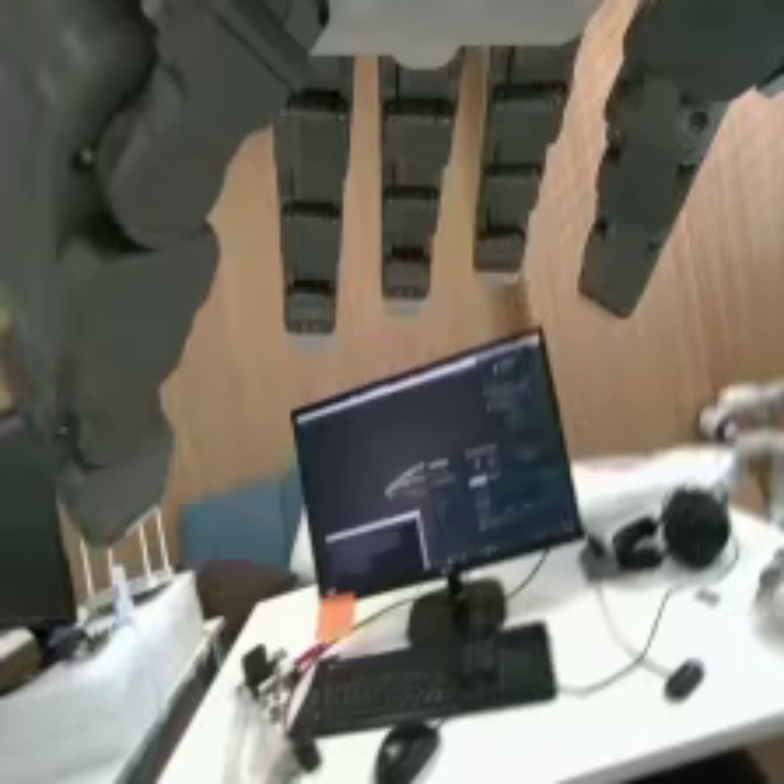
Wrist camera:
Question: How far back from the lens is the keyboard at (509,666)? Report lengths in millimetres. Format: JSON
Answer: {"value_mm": 783}

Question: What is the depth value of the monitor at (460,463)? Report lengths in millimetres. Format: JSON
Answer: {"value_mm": 968}

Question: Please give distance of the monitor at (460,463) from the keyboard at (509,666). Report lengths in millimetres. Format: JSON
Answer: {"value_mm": 301}

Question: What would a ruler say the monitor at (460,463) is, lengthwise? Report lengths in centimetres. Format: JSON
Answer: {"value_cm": 53.0}

